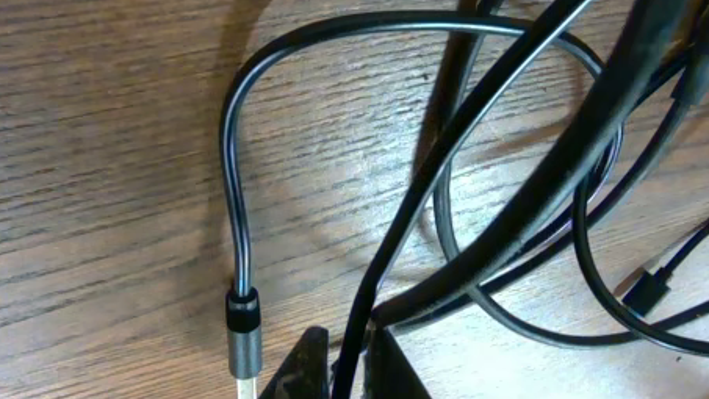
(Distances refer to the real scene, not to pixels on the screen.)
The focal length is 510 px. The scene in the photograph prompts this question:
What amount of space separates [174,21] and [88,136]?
2.6 centimetres

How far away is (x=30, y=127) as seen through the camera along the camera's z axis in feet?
0.274

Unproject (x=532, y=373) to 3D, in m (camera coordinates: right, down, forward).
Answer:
(0.075, 0.073, 0.215)

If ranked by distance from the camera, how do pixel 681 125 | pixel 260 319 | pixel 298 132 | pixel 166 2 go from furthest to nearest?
pixel 681 125 > pixel 260 319 > pixel 298 132 > pixel 166 2

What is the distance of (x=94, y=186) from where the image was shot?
94 millimetres

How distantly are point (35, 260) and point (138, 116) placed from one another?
36 mm

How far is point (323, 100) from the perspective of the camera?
10.2 cm

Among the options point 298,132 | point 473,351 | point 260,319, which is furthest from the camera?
point 473,351

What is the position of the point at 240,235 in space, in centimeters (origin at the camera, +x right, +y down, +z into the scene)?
(-2.4, 0.8, 11.0)

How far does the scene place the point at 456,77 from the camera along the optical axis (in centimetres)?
10.9

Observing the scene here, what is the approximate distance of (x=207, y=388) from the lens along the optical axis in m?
0.140

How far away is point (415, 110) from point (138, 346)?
0.279ft

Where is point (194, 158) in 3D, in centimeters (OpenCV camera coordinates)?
(-3.1, -0.8, 9.9)

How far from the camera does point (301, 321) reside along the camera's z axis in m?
0.138

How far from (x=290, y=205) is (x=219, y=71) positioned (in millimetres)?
36

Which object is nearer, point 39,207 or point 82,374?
point 39,207

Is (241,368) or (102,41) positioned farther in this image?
(241,368)

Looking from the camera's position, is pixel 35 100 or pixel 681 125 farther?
pixel 681 125

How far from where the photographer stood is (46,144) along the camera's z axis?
0.284 ft

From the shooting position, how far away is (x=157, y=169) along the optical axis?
0.318 ft

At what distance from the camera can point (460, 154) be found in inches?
4.90

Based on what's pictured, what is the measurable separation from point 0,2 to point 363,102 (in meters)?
0.063

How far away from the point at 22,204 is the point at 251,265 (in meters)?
0.048
